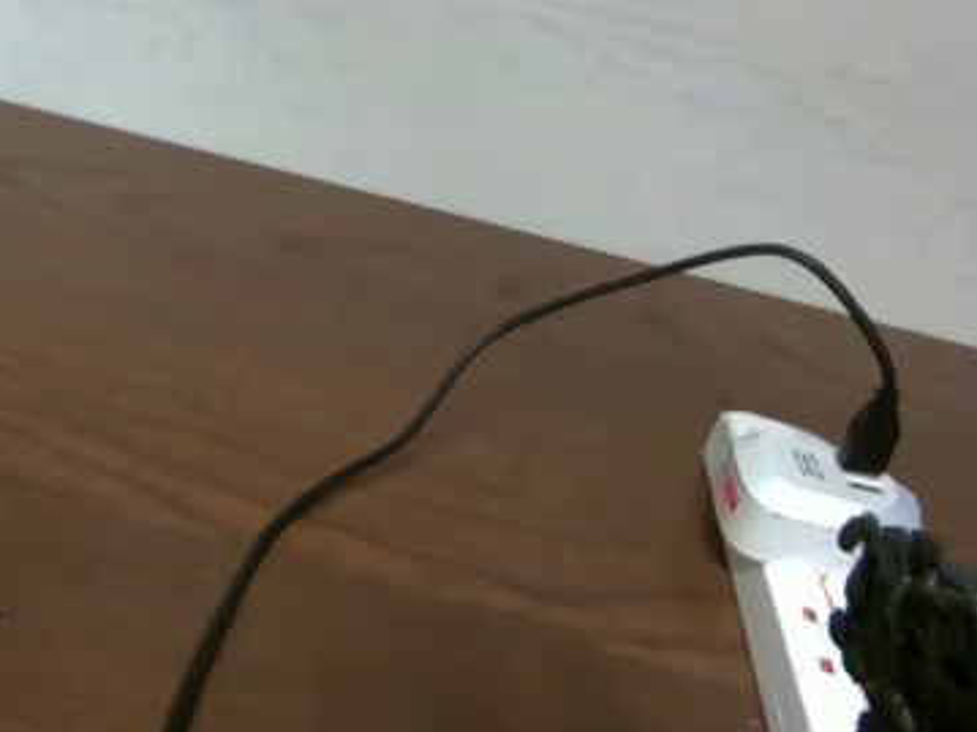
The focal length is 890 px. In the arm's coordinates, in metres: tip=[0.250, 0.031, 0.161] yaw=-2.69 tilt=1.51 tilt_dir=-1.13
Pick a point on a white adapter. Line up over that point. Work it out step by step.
White adapter: at (785, 493)
Spot straight below the gripper: below the picture
Gap right in the picture: about 0.172 m
Gap up in the picture: about 0.189 m
Picture right, in the arm's axes = (cos(yaw), sin(yaw)) = (cos(-2.69), sin(-2.69)) = (-0.900, -0.436)
Picture up, in the arm's axes = (-sin(yaw), cos(yaw)) = (0.436, -0.900)
Move = gap right * picture right + gap up * picture up = 0.172 * (-0.900, -0.436) + 0.189 * (0.436, -0.900) = (-0.072, -0.245) m
New position = tip + move = (0.250, 0.031) + (-0.072, -0.245) = (0.178, -0.214) m
Length of the move = sqrt((-0.072)^2 + (-0.245)^2) = 0.255 m
Lined up to begin with (within 0.02 m)? 0.255 >= 0.02, so no
